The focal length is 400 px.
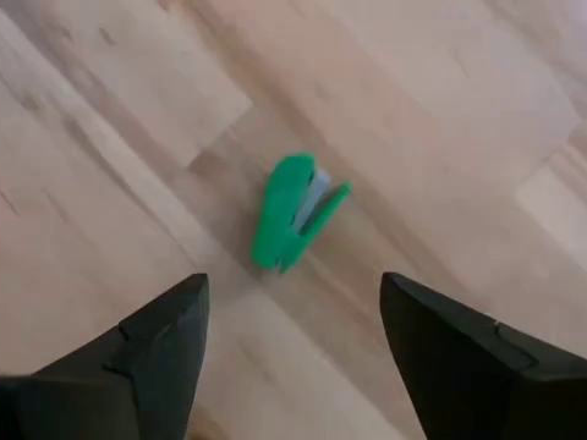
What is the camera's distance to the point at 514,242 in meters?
0.15

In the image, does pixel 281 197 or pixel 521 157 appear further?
pixel 521 157

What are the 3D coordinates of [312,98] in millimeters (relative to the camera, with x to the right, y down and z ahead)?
(7, -45, 147)

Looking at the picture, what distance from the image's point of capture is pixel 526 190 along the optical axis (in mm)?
150

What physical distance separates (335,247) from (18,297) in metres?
0.12

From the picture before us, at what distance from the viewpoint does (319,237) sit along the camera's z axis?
0.474ft

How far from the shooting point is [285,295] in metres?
0.14

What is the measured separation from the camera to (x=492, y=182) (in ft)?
0.49

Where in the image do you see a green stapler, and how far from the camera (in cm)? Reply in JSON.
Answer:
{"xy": [295, 229], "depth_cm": 12.8}

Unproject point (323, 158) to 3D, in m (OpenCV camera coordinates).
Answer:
(0.011, -0.023, 0.146)

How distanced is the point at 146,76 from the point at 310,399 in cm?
13.3

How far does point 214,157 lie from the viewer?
144 millimetres

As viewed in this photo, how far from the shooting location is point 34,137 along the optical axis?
0.460 ft

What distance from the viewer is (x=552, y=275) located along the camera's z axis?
5.84 inches

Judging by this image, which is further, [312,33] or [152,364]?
[312,33]

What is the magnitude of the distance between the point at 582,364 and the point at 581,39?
0.14m

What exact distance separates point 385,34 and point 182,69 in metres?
0.08

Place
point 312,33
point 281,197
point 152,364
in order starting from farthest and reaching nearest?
point 312,33
point 281,197
point 152,364
